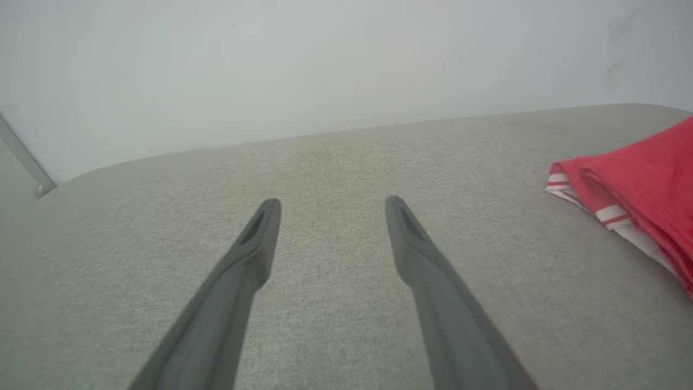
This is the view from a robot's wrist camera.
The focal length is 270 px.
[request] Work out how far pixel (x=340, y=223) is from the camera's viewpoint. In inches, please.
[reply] 9.4 in or so.
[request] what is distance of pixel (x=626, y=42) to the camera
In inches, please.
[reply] Somewhere near 22.0 in.
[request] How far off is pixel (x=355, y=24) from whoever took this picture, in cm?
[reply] Its depth is about 50.6 cm.
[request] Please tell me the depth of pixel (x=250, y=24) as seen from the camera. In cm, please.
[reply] Around 49.0 cm.
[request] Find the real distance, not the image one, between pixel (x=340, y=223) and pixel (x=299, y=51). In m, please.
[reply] 0.426 m
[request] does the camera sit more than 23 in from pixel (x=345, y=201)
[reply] no
